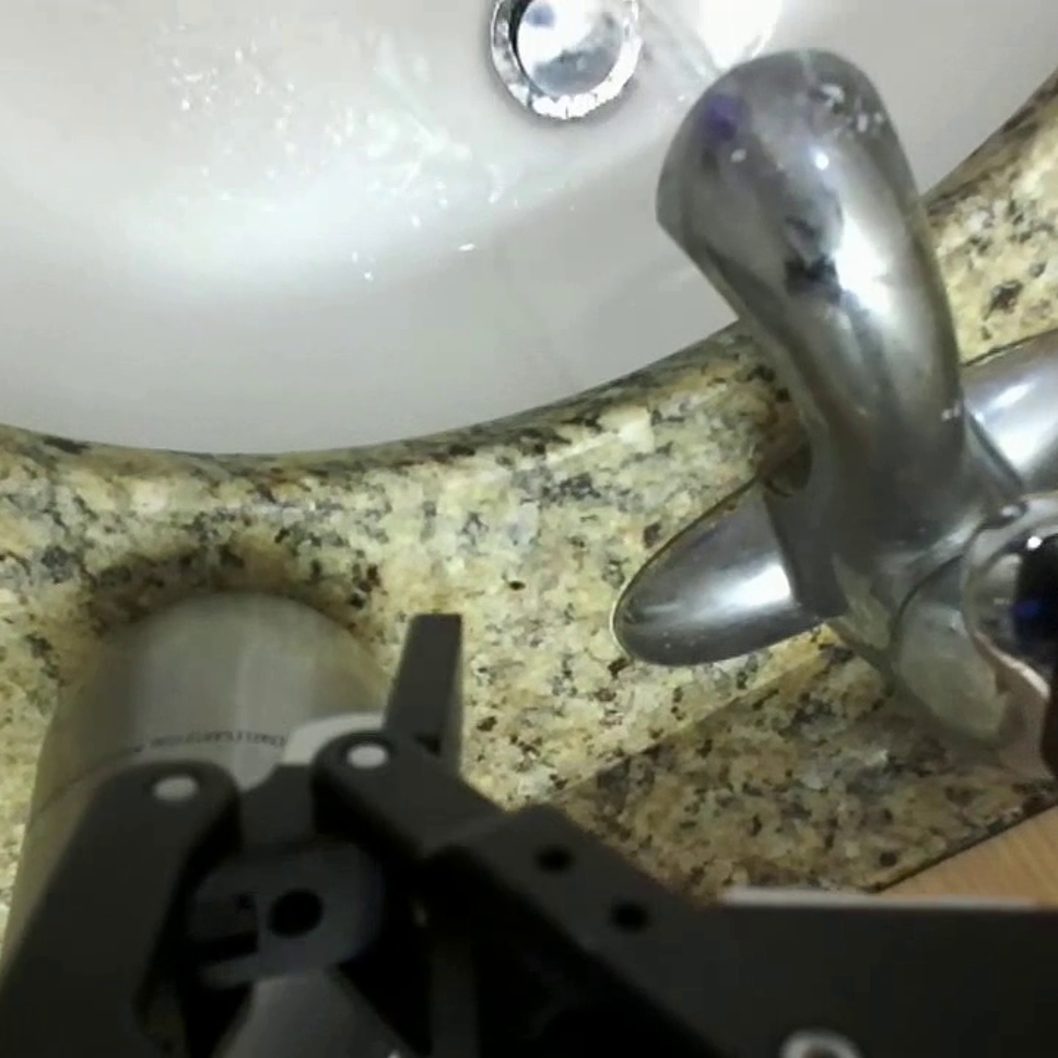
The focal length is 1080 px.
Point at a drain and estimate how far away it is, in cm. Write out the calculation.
Pixel: (566, 46)
Edge pixels: (491, 60), (639, 60)
Size in the image = 639 − 491 = 148 px
Actual size ≈ 3.3 cm
Depth = focal length × actual size / size in the image = 1080 × 3.3 / 148 = 24.1 cm
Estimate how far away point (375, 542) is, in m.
0.279
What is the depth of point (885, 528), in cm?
23.6
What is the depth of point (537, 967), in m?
0.085
